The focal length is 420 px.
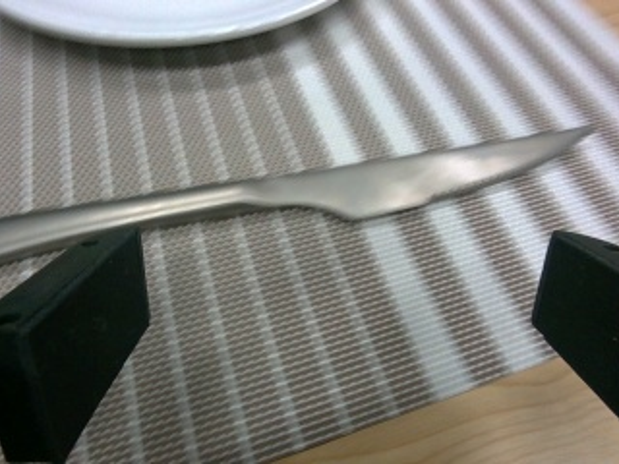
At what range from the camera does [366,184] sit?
14.0 centimetres

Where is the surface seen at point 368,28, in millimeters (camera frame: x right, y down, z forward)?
(26, -92, 188)

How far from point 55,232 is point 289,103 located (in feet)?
0.306

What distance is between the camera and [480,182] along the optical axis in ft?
0.474

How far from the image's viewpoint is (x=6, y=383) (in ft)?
0.187

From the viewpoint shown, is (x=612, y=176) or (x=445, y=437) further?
(x=612, y=176)

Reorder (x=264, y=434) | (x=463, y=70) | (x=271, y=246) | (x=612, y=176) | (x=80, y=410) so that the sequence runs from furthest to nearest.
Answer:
(x=463, y=70) > (x=612, y=176) > (x=271, y=246) > (x=264, y=434) > (x=80, y=410)

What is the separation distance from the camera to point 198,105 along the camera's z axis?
16.0 cm

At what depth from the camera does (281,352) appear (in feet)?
0.380

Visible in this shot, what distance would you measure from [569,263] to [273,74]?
0.131 meters

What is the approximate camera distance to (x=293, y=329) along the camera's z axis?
119 mm

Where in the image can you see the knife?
(262, 200)

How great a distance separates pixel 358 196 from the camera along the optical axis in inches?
5.42

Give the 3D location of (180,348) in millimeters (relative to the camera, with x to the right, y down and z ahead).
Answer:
(-36, 32, 115)

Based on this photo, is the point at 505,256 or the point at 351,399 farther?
the point at 505,256

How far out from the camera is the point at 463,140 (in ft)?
0.518
